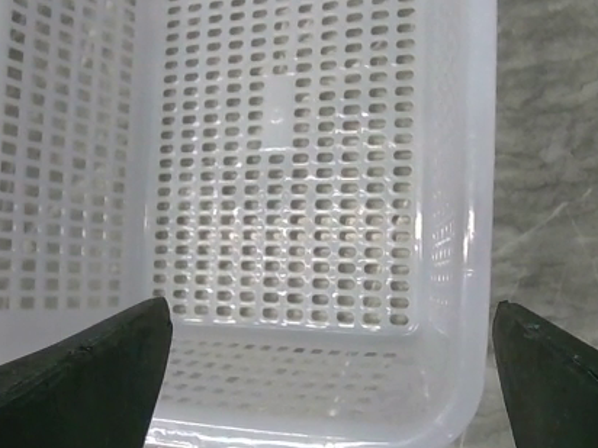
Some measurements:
the camera and the basket @ <484, 192> less than 0.098 metres apart? Format: JSON
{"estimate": false}
Between the basket @ <484, 192> and the point at <237, 55>, what's the distance, in metres? Format: JSON
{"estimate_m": 0.222}
If you measured straight from the point at <536, 280> to the point at <488, 283> with a ruler, what would you get, in metres? Format: JSON
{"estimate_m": 0.104}
Distance from camera: which is greater, the point at <479, 25> or the point at <595, 203>? Format: JSON
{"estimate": "point at <595, 203>"}
Quick one: the point at <536, 280> or the point at <436, 429>, which is farther out from the camera? Format: JSON
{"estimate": "point at <536, 280>"}
Of the point at <478, 247> and the point at <237, 55>, which one is farther from the camera? Format: JSON
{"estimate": "point at <237, 55>"}
Compute the norm of the vector from the point at <479, 25> to the point at <595, 203>. Answer in metres. Format: JSON
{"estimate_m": 0.131}
please estimate depth for the point at <488, 283>
Answer in metres. Format: JSON
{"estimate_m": 0.213}
